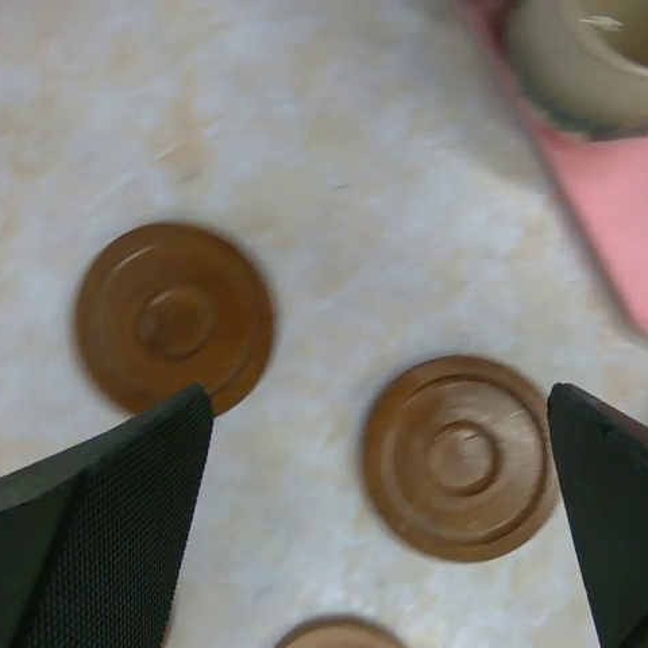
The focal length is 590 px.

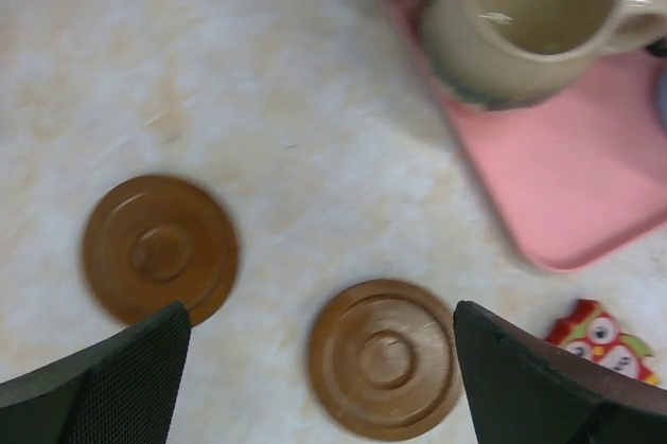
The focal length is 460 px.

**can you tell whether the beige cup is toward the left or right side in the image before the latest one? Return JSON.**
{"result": "right"}

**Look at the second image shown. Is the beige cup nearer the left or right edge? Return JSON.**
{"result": "right"}

